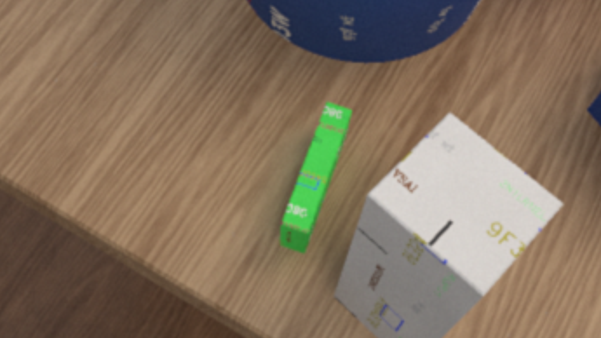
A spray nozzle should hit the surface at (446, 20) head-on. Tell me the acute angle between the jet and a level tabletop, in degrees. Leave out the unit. 6
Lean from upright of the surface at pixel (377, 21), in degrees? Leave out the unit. 5
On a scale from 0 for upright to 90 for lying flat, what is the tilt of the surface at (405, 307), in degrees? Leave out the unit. 0
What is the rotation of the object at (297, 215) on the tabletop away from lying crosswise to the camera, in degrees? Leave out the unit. 71
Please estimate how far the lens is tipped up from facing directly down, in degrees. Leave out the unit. 24
